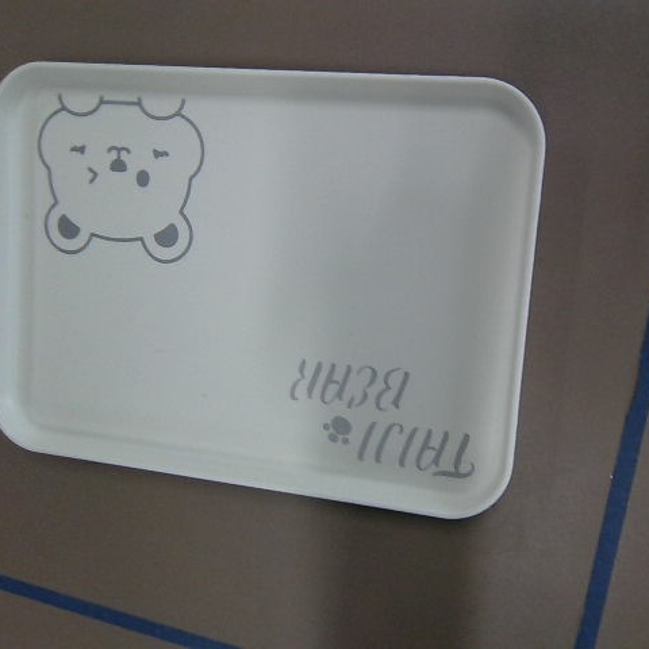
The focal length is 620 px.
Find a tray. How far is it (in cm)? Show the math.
Pixel: (271, 284)
Opposite edges: (251, 485), (269, 71)
Span in pixels = sqrt((269 - 251)**2 + (485 - 71)**2) = 414 px
Actual span ~ 22.5 cm
Distance from the camera = focal length * actual span / span in pixels = 620 * 22.5 / 414 = 33.7 cm
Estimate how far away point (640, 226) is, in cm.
30.7
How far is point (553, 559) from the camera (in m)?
0.33
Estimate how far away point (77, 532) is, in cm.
38.1
